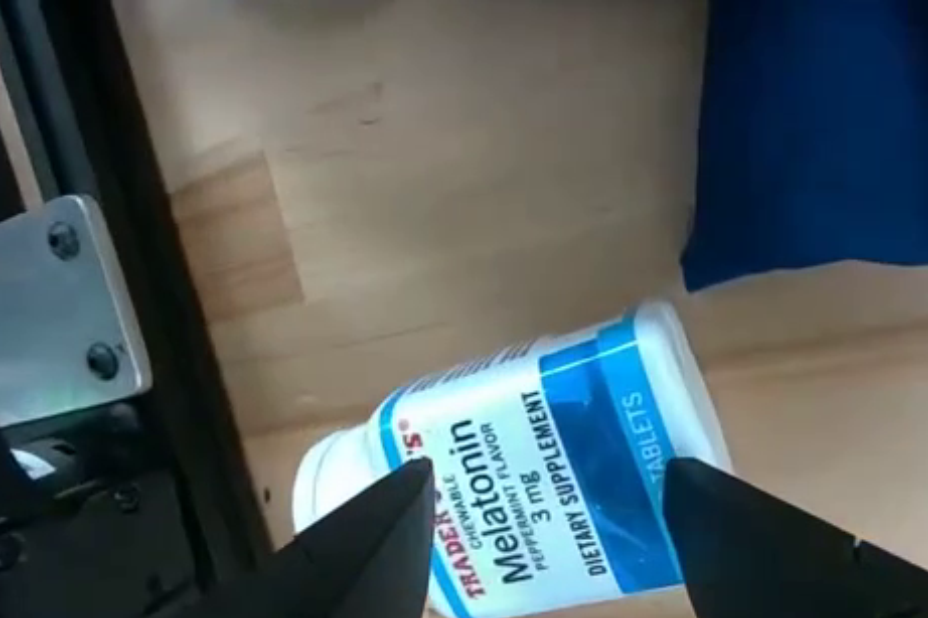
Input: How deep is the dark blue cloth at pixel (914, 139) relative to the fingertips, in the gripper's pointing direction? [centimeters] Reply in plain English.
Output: Looks like 1.7 cm.
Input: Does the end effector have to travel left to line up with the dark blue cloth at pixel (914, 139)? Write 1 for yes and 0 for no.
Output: 0
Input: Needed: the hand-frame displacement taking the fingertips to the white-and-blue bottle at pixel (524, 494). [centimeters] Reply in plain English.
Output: It's 0.6 cm left, 0.4 cm down and 0.3 cm forward.
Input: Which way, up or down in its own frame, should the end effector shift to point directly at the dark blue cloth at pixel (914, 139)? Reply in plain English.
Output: To aim directly at the dark blue cloth at pixel (914, 139), the end effector must shift, in its own frame, up.
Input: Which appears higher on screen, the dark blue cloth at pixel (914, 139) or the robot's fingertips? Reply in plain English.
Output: The dark blue cloth at pixel (914, 139) is higher in the image.
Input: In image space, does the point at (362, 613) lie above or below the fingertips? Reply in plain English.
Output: The point at (362, 613) appears below the fingertips in the image.
